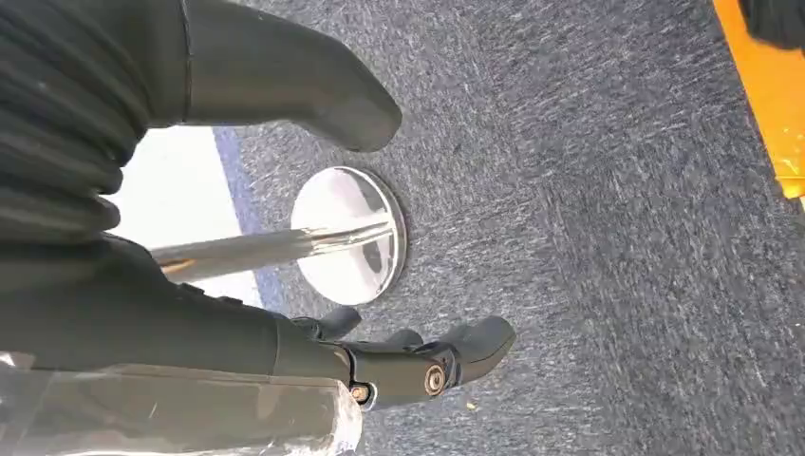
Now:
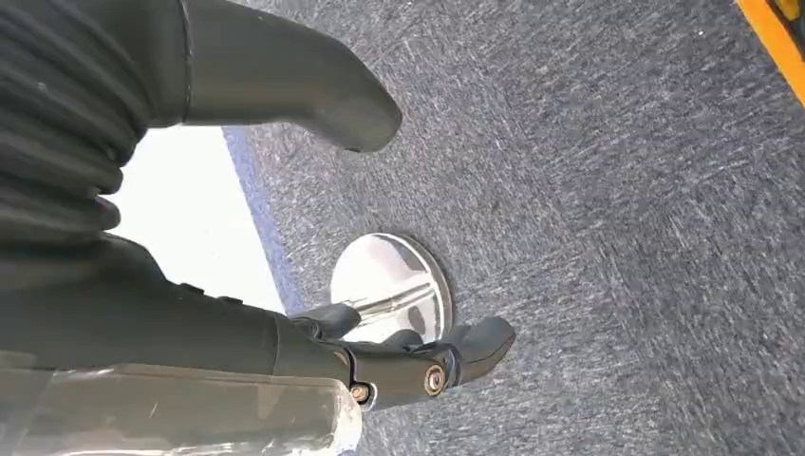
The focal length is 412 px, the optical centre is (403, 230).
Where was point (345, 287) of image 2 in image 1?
[304, 216]
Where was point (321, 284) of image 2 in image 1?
[282, 215]
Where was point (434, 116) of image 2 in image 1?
[407, 53]
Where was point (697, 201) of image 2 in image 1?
[637, 158]
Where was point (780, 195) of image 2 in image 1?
[707, 157]
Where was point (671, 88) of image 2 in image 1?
[631, 48]
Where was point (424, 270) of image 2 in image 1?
[384, 207]
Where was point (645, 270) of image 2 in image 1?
[585, 219]
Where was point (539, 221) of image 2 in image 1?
[496, 167]
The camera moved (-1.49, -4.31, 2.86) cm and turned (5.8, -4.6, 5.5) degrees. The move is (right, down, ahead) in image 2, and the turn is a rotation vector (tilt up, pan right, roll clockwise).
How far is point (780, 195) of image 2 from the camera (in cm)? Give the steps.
Match in image 1: (707, 157)
Lens distortion: small
Corrected for the turn = (707, 157) rotated by (-5.8, 4.6, -5.5) degrees = (748, 164)
Parallax in x = 748 − 780 = -32 px
Pixels from centre = 748 − 403 = 345 px
Depth = (focal length × move right − pixels from centre × move ahead) / parallax = (412 × (-1.49) − 345 × 2.86) / (-32) = (-613.88 − 986.7) / (-32) = -1600.58 / (-32) = 50.0 cm
